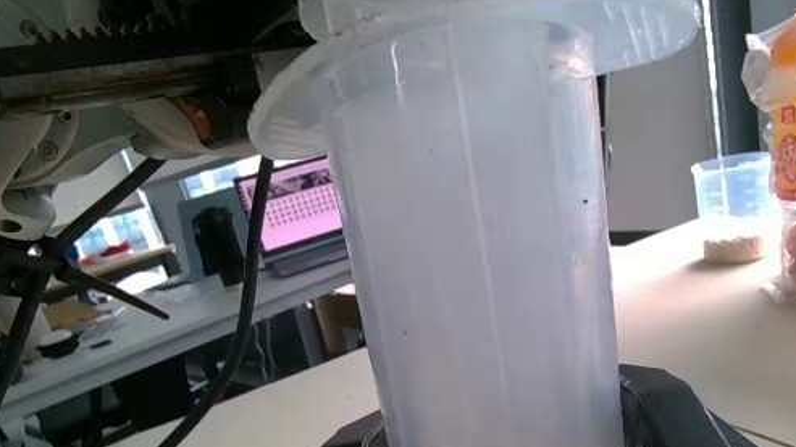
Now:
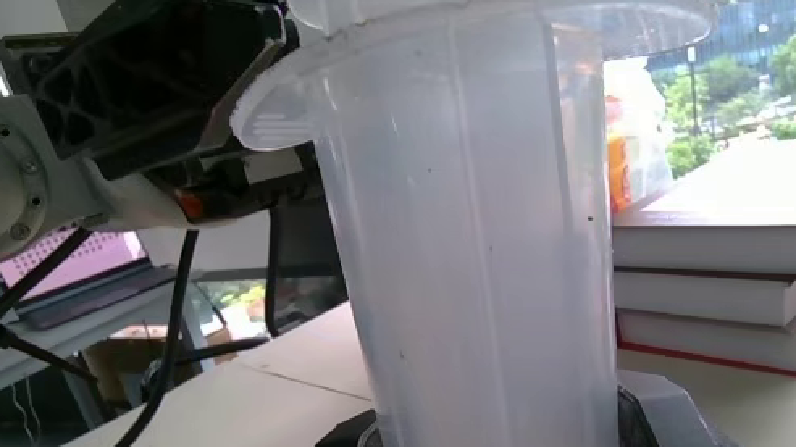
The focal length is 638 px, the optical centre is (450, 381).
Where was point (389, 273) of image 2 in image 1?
moved
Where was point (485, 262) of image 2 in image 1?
moved
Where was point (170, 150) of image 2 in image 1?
moved
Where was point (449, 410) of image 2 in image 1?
moved
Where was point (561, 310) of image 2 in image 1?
moved
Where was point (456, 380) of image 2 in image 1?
moved
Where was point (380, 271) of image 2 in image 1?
moved
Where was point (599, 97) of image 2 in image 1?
moved
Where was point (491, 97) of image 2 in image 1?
moved
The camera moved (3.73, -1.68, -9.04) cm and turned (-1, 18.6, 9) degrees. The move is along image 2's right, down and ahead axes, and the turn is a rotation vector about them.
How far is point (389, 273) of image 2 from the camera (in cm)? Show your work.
Same point in image 1: it moved, so can't triangulate
Estimated depth ≈ 7.8 cm
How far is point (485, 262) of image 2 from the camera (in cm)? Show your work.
Same point in image 1: it moved, so can't triangulate
Estimated depth ≈ 7.3 cm
